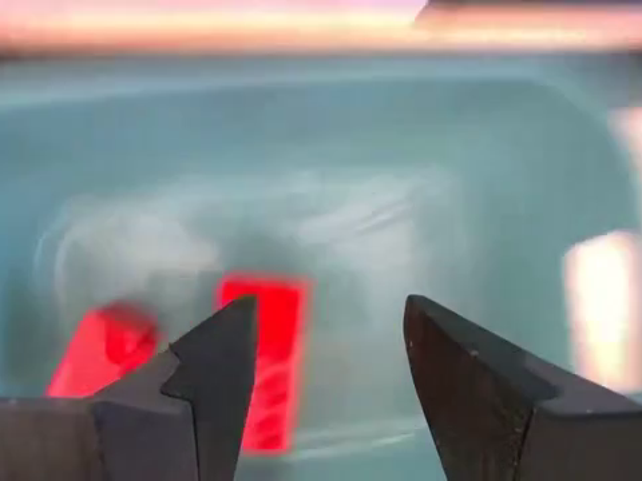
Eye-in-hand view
- Quick one: depth of the spot at pixel column 491, row 26? In cm, please.
- approx. 19.0 cm
- Quick one: depth of the spot at pixel column 607, row 251? In cm, please.
- approx. 19.9 cm
- Quick one: depth of the spot at pixel column 613, row 449? In cm, please.
- approx. 4.7 cm
- Quick one: depth of the spot at pixel column 516, row 315? In cm, please.
- approx. 19.0 cm
